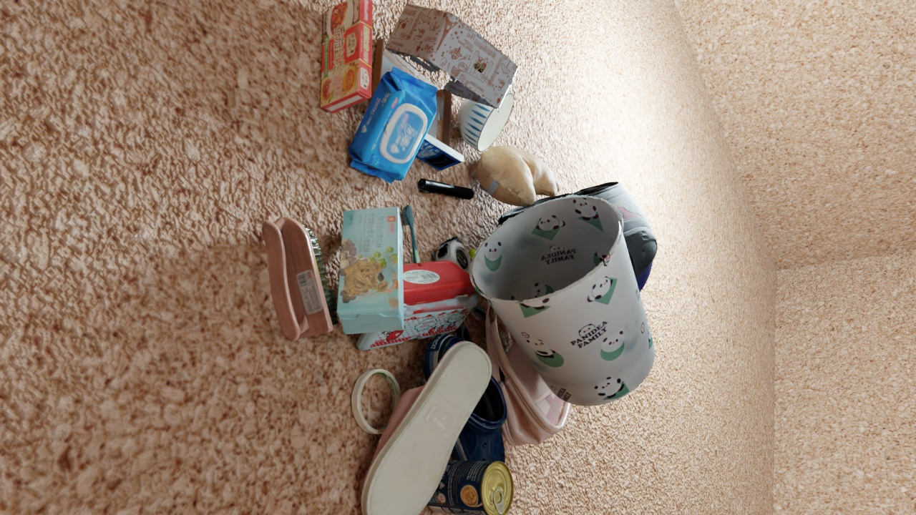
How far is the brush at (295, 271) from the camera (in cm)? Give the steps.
Opposite edges: (285, 217), (309, 337)
Actual size across the view ≈ 14.4 cm
Size in pixels = √((309 - 285)² + (337 - 217)²) = 122 px
Focal length ≈ 660 px
Depth = focal length · actual size / size in pixels = 660 · 14.4 / 122 = 77.9 cm
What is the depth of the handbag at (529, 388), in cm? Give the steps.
Opposite edges: (485, 319), (567, 420)
Actual size across the view ≈ 21.9 cm
Size in pixels = √((567 - 485)² + (420 - 319)²) = 130 px
Depth = focal length · actual size / size in pixels = 660 · 21.9 / 130 = 111.2 cm
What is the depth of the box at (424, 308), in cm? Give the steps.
Opposite edges: (360, 334), (470, 311)
Actual size across the view ≈ 15.9 cm
Size in pixels = √((470 - 360)² + (334 - 311)²) = 112 px
Depth = focal length · actual size / size in pixels = 660 · 15.9 / 112 = 93.7 cm
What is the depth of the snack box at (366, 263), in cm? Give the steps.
Opposite edges: (369, 209), (370, 333)
Actual size across the view ≈ 15.7 cm
Size in pixels = √((370 - 369)² + (333 - 209)²) = 124 px
Depth = focal length · actual size / size in pixels = 660 · 15.7 / 124 = 83.6 cm
